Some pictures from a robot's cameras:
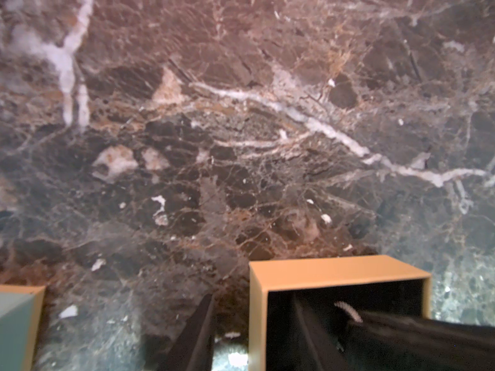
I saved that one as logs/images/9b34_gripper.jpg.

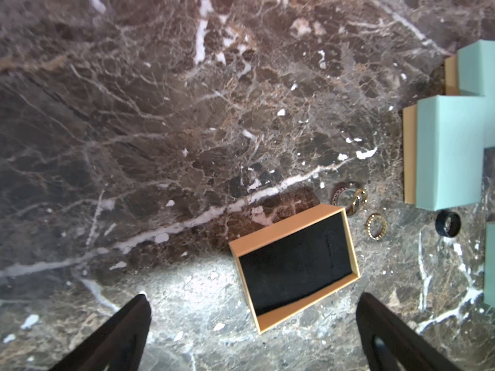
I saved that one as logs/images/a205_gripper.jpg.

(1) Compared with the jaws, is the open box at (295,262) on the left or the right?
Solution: Right.
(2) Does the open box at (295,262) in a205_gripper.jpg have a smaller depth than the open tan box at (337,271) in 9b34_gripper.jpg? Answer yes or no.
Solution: No.
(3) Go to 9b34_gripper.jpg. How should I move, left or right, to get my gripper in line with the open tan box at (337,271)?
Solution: Right.
